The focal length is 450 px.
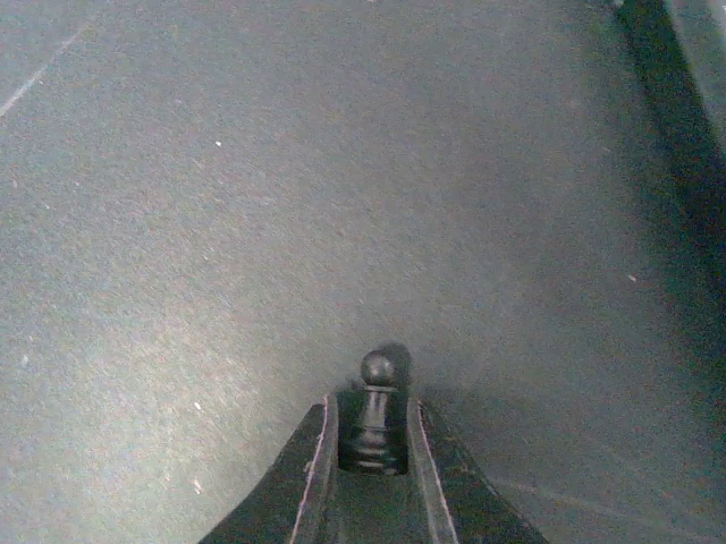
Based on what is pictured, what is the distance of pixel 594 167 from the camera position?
0.101 metres

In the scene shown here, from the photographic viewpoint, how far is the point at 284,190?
10.4cm

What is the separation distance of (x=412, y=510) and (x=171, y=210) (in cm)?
8.3

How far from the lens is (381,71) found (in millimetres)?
105

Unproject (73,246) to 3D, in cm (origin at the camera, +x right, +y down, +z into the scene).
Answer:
(-6.8, -0.6, 10.5)

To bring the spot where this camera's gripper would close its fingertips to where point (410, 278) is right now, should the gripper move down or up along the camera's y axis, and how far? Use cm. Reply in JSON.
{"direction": "up", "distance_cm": 3.2}

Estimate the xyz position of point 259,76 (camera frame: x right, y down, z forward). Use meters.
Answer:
(-0.024, -0.048, 0.107)

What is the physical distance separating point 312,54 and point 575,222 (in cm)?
7.3

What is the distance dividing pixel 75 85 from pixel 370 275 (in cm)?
8.7

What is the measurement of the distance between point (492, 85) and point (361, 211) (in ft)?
0.142

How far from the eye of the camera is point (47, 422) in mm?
101

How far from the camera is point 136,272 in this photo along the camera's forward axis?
104 mm

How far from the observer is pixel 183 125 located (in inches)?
4.18

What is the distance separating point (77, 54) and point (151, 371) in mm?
80

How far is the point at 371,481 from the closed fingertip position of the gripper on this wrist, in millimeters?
12

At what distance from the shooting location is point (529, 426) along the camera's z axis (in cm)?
9.7

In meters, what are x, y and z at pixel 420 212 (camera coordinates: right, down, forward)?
(0.014, -0.014, 0.102)

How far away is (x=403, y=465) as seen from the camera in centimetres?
9.0

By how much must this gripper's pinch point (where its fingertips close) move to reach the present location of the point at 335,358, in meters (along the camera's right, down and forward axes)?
(-0.008, -0.014, 0.004)

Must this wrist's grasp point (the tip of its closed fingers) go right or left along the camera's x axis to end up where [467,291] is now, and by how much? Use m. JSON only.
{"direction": "right", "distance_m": 0.022}

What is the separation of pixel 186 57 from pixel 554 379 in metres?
0.115

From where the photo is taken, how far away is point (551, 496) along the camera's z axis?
0.095 m
